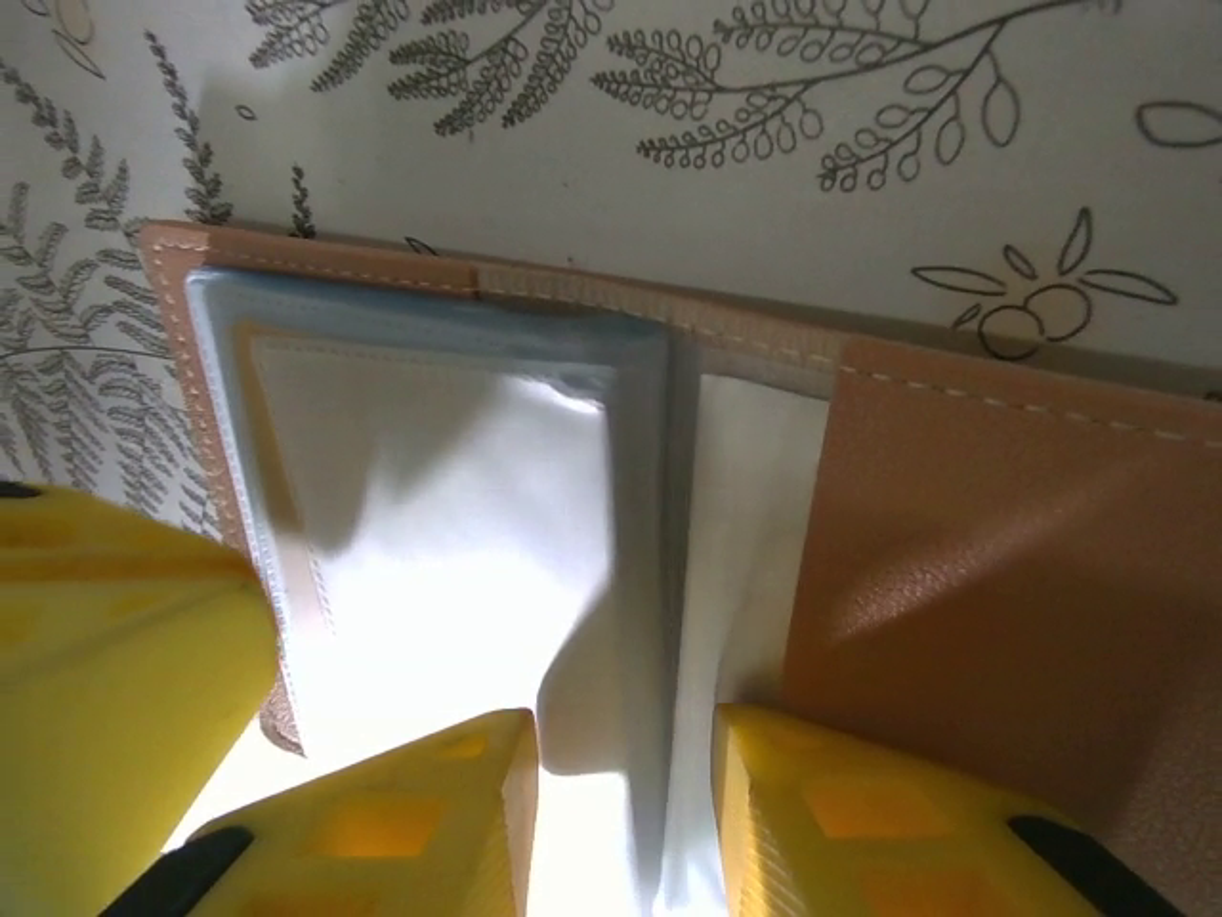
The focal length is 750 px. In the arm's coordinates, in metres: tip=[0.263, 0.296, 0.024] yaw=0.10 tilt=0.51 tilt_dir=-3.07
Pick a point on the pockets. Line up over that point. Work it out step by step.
Pockets: at (650, 575)
Where the gripper would land: (635, 729)
Offset right in the picture: about 0.001 m
Offset up in the picture: about 0.023 m
Picture right, in the arm's axes = (cos(yaw), sin(yaw)) = (cos(0.10), sin(0.10)) = (0.995, 0.100)
Picture up, in the arm's axes = (-sin(yaw), cos(yaw)) = (-0.100, 0.995)
Move = offset right * picture right + offset up * picture up = 0.001 * (0.995, 0.100) + 0.023 * (-0.100, 0.995) = (-0.001, 0.023) m
Target = tip + move = (0.263, 0.296) + (-0.001, 0.023) = (0.262, 0.319) m
Distance to move = sqrt((-0.001)^2 + 0.023^2) = 0.023 m
Lined up before moving (within 0.02 m)? 0.023 >= 0.02, so no
